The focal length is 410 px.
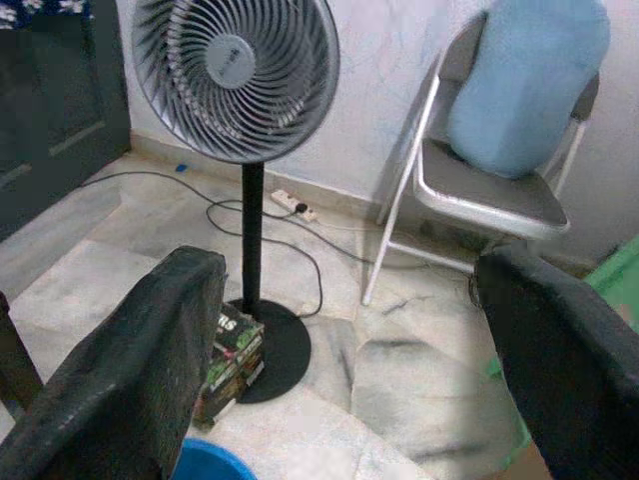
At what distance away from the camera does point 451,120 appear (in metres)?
1.045

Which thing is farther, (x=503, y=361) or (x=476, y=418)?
(x=476, y=418)

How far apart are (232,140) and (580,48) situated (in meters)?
0.869

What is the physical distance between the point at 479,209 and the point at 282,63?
1.914ft

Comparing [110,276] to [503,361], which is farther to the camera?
[110,276]

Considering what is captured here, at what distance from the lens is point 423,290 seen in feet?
3.923

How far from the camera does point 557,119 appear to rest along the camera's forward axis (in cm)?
97.8

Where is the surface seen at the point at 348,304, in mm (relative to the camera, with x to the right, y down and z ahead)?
(82, 179, 1104)

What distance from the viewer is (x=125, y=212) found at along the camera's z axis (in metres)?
1.207

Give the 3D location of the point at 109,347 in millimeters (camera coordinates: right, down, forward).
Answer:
(-31, 16, 61)

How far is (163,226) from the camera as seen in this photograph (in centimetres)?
119.4

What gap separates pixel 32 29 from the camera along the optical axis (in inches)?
37.34

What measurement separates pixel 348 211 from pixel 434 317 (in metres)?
0.467

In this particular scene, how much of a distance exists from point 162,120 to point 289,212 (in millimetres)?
832

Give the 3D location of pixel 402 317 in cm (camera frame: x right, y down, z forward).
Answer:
(22.9, 21.5, 110.7)

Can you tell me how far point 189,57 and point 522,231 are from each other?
761mm

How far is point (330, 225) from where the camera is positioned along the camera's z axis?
1338 mm

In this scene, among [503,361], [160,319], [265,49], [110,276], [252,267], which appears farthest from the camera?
[110,276]

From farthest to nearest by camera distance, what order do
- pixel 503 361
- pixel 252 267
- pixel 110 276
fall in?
pixel 110 276
pixel 252 267
pixel 503 361

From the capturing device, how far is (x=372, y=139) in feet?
4.149

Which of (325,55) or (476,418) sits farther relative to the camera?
(476,418)

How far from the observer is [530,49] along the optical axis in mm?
933

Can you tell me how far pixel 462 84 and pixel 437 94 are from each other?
70 mm
